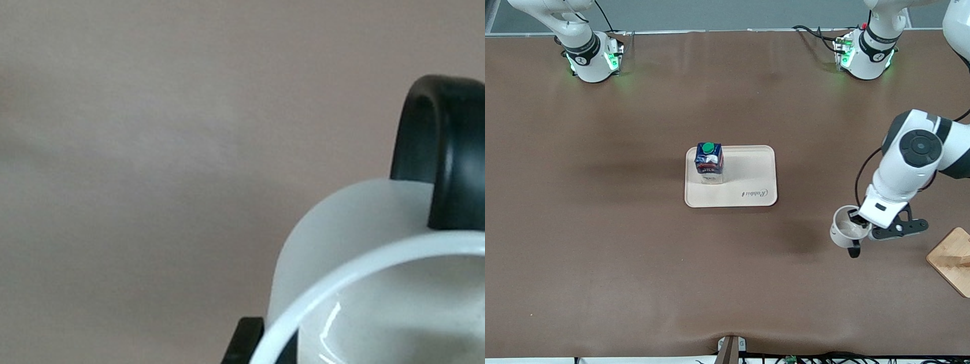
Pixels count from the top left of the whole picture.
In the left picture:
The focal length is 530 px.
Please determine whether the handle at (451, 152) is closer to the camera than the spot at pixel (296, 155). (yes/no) Yes.
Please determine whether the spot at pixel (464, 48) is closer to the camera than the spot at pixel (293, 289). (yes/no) No.
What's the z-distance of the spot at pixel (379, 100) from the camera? 32.8cm.
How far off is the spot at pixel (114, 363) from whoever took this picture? 35.7cm.
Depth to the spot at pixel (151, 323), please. 35.3cm.
